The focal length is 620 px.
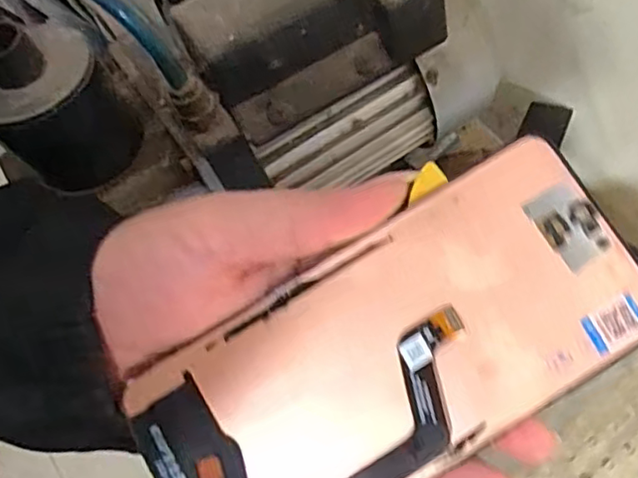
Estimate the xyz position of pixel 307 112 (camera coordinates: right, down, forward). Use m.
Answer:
(-0.004, -0.067, 0.343)

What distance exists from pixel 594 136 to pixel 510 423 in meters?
0.356

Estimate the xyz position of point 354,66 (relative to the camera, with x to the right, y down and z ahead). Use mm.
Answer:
(21, -93, 341)

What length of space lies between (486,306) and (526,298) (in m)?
0.013

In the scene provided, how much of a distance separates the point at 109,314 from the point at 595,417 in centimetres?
17.4

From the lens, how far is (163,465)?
19.8 centimetres

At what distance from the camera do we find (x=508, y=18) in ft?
1.571

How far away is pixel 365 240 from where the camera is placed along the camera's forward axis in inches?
7.95

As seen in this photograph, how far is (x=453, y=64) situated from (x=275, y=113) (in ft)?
0.366

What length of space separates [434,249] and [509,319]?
3.3 cm

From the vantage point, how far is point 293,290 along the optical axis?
20.4 centimetres

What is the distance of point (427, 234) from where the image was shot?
19.9 cm

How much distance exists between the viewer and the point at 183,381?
8.08 inches

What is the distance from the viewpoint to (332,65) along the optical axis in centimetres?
34.3

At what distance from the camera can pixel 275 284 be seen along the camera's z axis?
8.08 inches

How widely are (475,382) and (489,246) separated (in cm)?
4.4

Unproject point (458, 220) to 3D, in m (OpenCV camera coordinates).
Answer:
(0.046, -0.006, 0.198)

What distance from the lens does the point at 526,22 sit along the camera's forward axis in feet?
1.528
